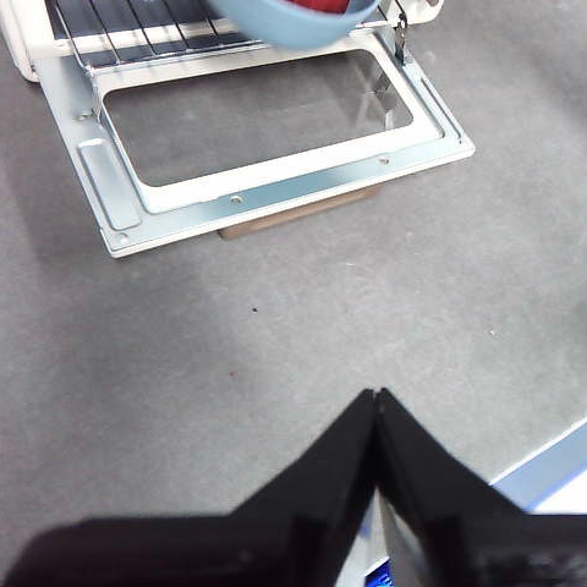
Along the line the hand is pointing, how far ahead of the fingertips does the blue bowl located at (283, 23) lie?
26.1cm
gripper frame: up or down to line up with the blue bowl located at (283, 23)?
up
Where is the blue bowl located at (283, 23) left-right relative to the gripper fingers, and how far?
5.6cm to the left
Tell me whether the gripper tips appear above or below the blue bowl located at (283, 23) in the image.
below
